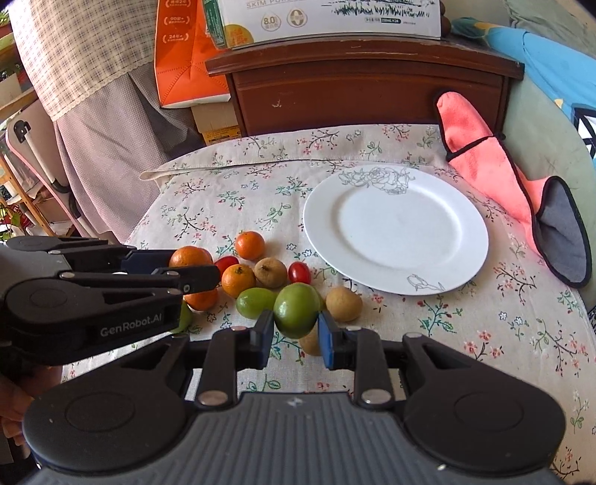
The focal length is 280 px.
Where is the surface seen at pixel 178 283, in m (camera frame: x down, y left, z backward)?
(0.017, 0.061, -0.137)

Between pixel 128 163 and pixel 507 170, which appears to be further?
pixel 128 163

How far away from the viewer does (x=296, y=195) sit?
1.130ft

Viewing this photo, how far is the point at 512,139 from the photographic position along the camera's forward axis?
32.4 cm

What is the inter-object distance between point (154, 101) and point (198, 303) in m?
0.48

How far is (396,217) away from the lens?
0.961 feet

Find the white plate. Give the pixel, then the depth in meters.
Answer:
[466,231], 0.259 meters

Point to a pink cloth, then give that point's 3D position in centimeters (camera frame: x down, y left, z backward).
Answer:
(481, 149), at (-14.6, -26.7, -31.2)

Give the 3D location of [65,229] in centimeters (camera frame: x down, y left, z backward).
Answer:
(-7.3, 74.7, -67.8)

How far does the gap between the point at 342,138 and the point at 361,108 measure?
0.06m

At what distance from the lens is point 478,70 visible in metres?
0.28

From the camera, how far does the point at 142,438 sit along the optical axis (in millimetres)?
39

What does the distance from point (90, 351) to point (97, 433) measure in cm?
5.6

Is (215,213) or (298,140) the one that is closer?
(215,213)

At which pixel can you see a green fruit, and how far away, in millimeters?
(297, 310), 140 millimeters

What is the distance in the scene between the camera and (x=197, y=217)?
1.148 ft

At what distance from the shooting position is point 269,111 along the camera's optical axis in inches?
15.80

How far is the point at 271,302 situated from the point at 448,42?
0.46 metres

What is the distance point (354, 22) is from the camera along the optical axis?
30.6cm

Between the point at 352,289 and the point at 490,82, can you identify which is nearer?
the point at 352,289

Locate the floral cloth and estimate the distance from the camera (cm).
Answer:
(209, 209), 35.6 cm
